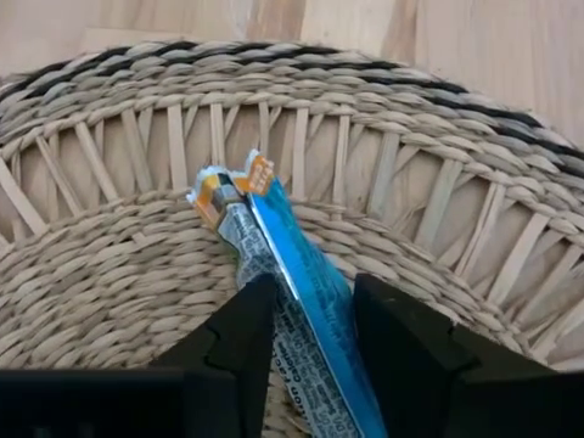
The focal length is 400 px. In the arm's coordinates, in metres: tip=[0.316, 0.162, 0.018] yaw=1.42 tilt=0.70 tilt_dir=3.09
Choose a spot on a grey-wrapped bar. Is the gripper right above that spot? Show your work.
Grey-wrapped bar: at (248, 258)
Where the gripper would land: (315, 288)
Gap right in the image ≈ -0.018 m
Gap up in the image ≈ 0.008 m
Image right, in the arm's axes = (cos(yaw), sin(yaw)) = (cos(1.42), sin(1.42)) = (0.150, 0.989)
Image up, in the arm's axes = (-sin(yaw), cos(yaw)) = (-0.989, 0.150)
Move = gap right × image right + gap up × image up = -0.018 × (0.150, 0.989) + 0.008 × (-0.989, 0.150) = (-0.011, -0.017) m
New position = tip + move = (0.316, 0.162) + (-0.011, -0.017) = (0.305, 0.145) m
Length of the move = √((-0.011)² + (-0.017)²) = 0.02025 m
Lined up (within 0.02 m)? 0.02025 ≥ 0.02, so no
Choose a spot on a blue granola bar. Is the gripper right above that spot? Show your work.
Blue granola bar: at (293, 248)
Where the gripper would land: (315, 288)
Gap right in the image ≈ -0.006 m
Gap up in the image ≈ 0.010 m
Image right, in the arm's axes = (cos(yaw), sin(yaw)) = (cos(1.42), sin(1.42)) = (0.150, 0.989)
Image up, in the arm's axes = (-sin(yaw), cos(yaw)) = (-0.989, 0.150)
Move = gap right × image right + gap up × image up = -0.006 × (0.150, 0.989) + 0.010 × (-0.989, 0.150) = (-0.011, -0.004) m
New position = tip + move = (0.316, 0.162) + (-0.011, -0.004) = (0.305, 0.158) m
Length of the move = √((-0.011)² + (-0.004)²) = 0.012 m
Lined up (within 0.02 m)? 0.012 < 0.02, so yes
